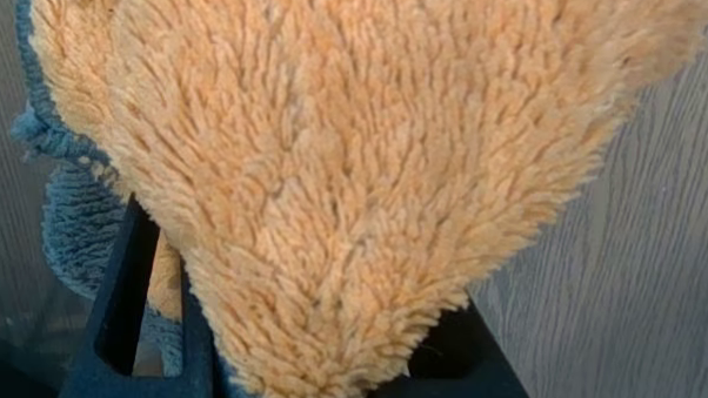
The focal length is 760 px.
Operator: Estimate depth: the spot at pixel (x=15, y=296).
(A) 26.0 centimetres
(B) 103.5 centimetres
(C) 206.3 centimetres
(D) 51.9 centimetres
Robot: D
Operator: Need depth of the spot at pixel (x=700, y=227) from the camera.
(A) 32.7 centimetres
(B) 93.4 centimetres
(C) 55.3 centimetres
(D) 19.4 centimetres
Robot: C
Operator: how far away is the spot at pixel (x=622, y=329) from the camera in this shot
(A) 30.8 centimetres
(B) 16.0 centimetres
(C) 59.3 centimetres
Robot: C
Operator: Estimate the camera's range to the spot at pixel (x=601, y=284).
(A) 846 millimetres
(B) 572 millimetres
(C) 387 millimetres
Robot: B
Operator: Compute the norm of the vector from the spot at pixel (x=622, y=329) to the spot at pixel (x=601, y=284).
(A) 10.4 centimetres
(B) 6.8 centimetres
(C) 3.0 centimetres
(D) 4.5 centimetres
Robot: D
